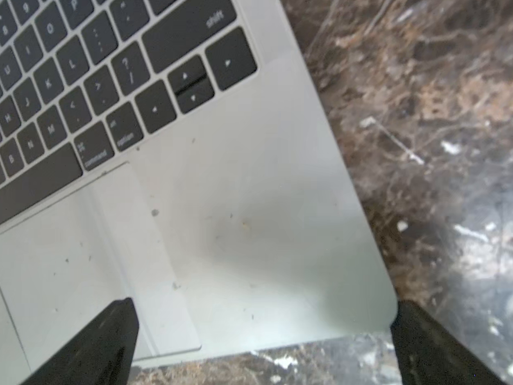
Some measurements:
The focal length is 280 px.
In the gripper's frame of reference, is the laptop up or down from the jaws' axis, and how much?
3.5 centimeters up
How much left-right adjustment before the fingers are lined up with the laptop?
7.2 centimeters to the left
By how much should the gripper move forward to bring its tips level with the laptop?
roughly 5.3 centimeters
